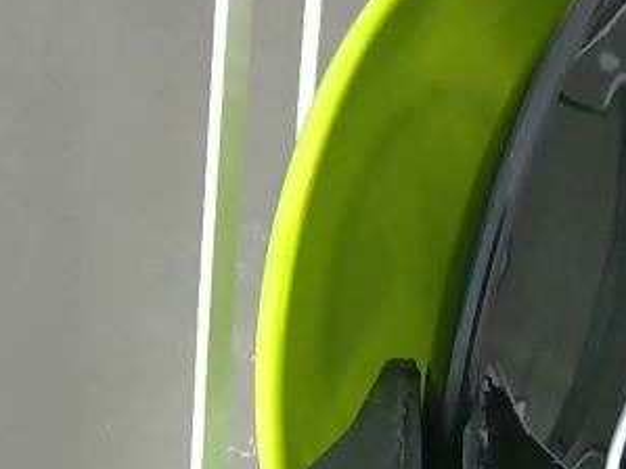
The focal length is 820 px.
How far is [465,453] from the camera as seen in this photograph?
98 millimetres

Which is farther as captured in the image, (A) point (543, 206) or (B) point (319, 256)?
(A) point (543, 206)

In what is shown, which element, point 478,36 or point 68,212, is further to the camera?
point 68,212

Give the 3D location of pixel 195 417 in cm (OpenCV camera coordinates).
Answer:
(-3.9, 6.2, 28.2)

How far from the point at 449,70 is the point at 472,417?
0.062 m

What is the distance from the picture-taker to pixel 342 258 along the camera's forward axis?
12.2cm

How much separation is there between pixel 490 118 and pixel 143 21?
159mm

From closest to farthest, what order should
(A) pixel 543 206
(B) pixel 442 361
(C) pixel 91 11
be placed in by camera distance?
(B) pixel 442 361 < (A) pixel 543 206 < (C) pixel 91 11

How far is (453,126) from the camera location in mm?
144

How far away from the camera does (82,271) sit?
11.53 inches

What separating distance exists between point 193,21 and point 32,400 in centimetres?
14.4

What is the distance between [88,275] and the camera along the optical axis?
0.959 ft

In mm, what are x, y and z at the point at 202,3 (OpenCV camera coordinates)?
(-34, -73, 271)

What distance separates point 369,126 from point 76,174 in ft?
0.617

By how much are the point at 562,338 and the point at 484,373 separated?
1.29 inches

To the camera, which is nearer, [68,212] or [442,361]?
[442,361]

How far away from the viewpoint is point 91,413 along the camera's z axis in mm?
296

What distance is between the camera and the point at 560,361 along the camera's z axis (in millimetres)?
154

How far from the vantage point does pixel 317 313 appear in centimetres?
11.8

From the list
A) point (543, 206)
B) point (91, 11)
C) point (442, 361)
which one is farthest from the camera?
point (91, 11)

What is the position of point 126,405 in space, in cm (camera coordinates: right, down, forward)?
(-6.3, 5.9, 29.1)

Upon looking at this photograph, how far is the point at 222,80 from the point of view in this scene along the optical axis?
0.887ft
